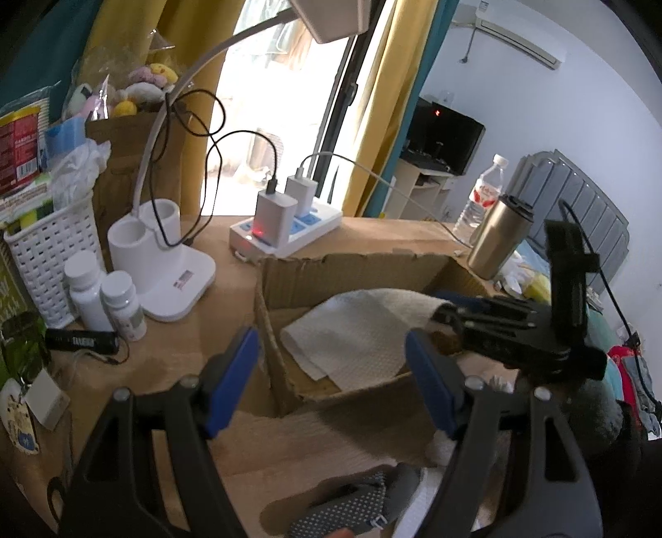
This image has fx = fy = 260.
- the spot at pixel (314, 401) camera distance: 5 inches
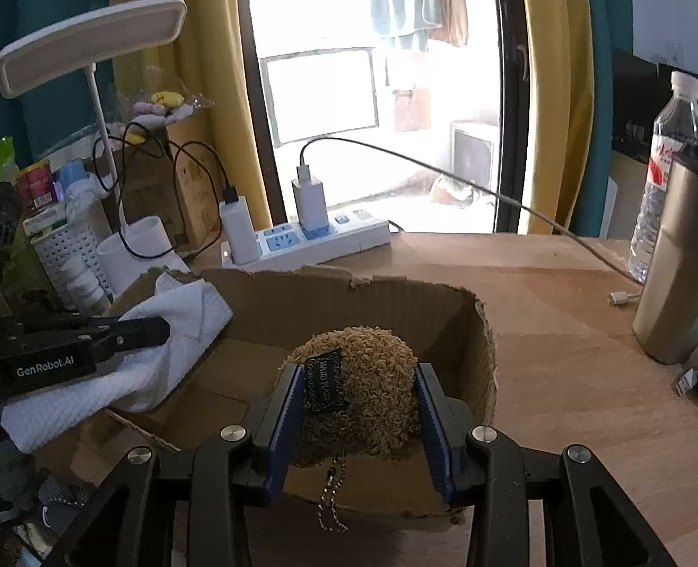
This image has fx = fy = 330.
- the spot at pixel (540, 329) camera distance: 9 inches
